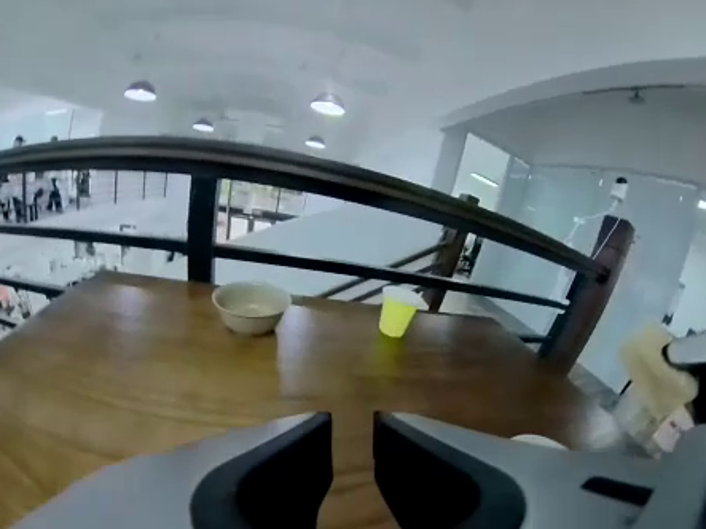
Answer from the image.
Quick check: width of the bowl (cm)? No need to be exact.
Around 11 centimeters

